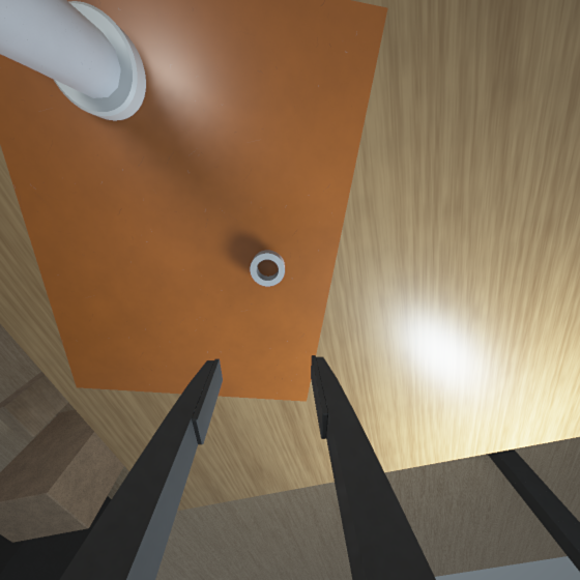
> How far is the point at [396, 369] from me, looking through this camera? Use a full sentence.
The depth of the point at [396, 369] is 436 mm.
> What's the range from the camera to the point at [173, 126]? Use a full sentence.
In camera coordinates, the point at [173, 126] has a depth of 275 mm.
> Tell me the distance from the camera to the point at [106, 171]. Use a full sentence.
Measured from the camera, the point at [106, 171] is 290 mm away.
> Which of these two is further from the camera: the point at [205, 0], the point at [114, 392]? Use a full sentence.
Checking the point at [205, 0] against the point at [114, 392], the farther from the camera turns out to be the point at [114, 392].
